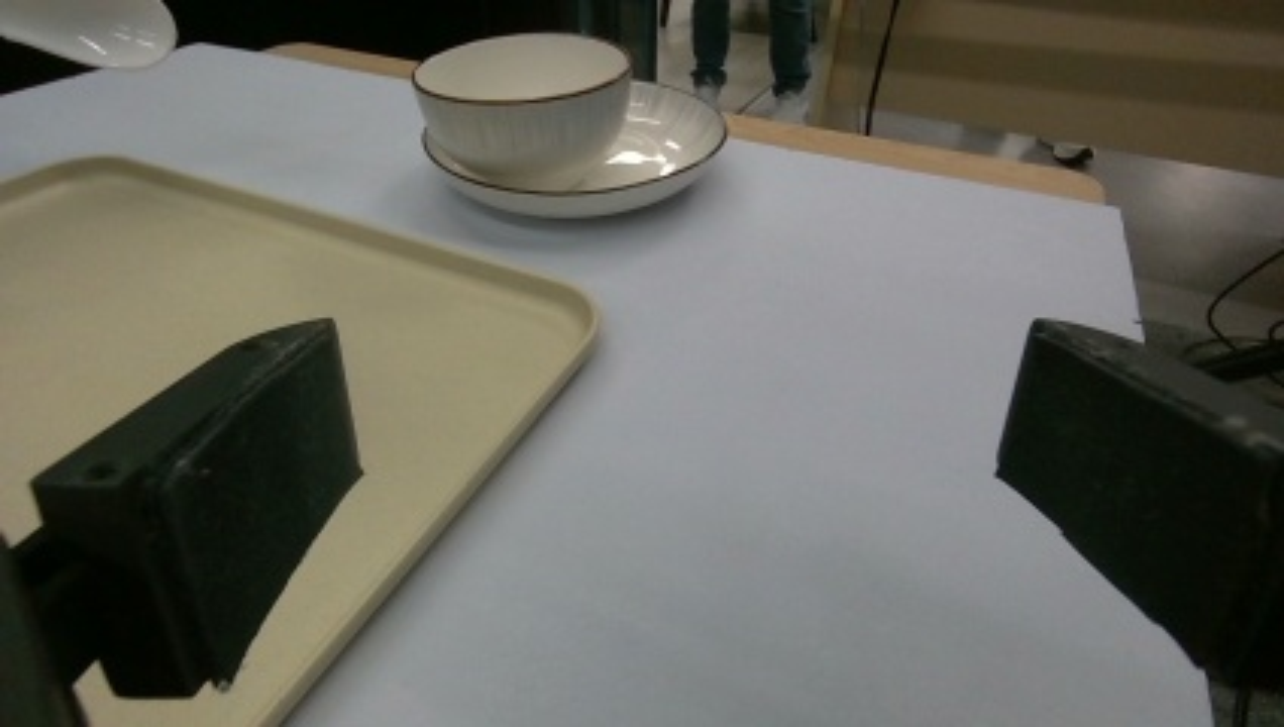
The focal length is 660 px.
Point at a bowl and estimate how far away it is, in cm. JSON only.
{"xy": [555, 110], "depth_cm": 31.4}
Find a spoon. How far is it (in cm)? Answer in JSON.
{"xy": [110, 34], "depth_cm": 31.4}
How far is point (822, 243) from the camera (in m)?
0.349
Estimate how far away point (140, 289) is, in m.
0.314
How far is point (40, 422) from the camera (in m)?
0.247
